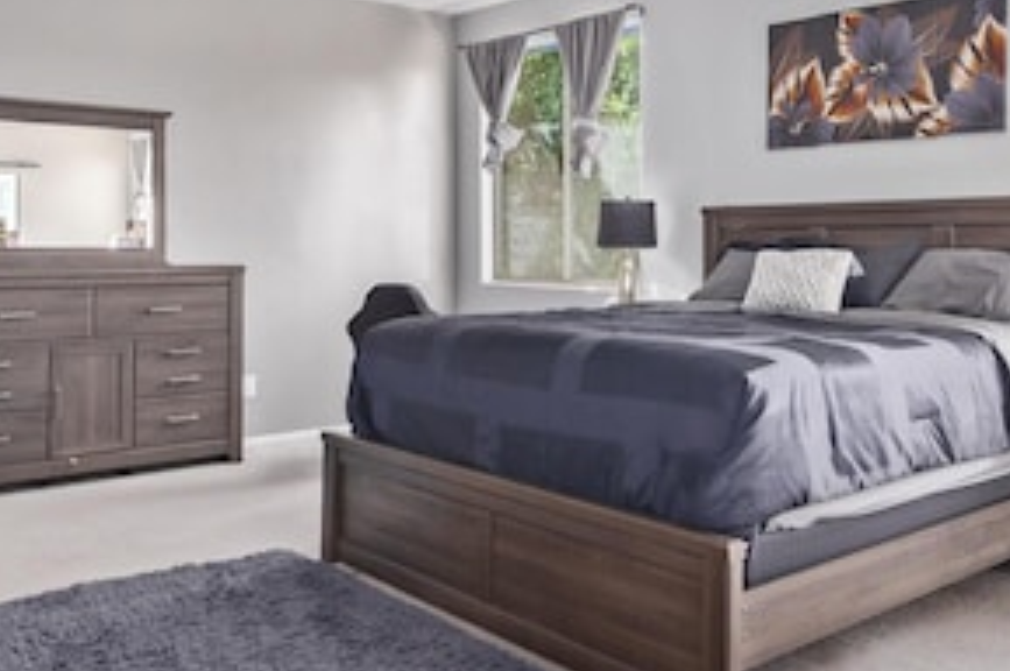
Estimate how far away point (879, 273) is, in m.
4.58
